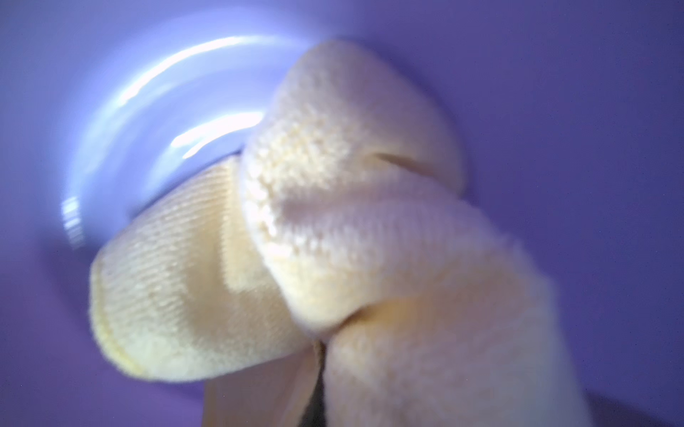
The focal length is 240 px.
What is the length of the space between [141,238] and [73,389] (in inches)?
3.11

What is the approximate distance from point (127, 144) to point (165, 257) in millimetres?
42

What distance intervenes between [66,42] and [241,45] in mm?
49

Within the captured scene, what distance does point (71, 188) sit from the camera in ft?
0.27

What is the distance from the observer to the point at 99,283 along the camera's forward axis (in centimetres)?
7.3

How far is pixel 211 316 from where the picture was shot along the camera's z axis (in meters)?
0.07

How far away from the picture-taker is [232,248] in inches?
3.04

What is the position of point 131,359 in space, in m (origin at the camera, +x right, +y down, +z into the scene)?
(-0.062, 0.040, 0.070)

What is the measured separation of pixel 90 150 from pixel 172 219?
0.125ft

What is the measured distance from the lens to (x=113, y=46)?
73 millimetres

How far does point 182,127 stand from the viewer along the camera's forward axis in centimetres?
8.4

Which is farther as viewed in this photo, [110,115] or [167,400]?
[167,400]

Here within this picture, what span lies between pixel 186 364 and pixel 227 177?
0.183 ft

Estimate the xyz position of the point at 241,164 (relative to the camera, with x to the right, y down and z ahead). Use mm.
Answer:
(-29, -13, 68)

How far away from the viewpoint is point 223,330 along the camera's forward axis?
7.5cm

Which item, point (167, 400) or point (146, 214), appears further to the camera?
point (167, 400)

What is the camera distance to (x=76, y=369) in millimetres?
97

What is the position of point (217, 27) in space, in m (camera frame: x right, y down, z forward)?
(-0.040, -0.055, 0.076)

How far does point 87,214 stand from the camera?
0.09 meters

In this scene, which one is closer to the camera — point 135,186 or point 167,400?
point 135,186

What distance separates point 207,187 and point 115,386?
9.8 cm
